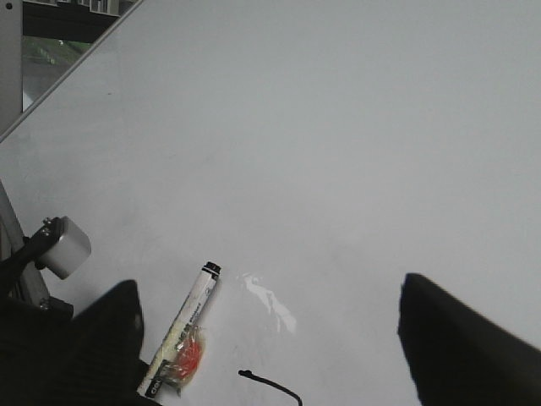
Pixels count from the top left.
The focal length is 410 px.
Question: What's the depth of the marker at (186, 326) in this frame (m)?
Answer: Its depth is about 0.323 m.

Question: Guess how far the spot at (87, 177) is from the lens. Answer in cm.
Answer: It's 53.4 cm away.

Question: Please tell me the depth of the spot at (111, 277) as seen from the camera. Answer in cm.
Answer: 42.3 cm.

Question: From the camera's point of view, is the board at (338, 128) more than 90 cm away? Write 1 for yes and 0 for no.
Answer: 0

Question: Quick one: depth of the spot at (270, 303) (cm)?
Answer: 32.5 cm.

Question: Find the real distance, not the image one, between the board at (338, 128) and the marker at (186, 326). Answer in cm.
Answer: Roughly 21.7 cm.

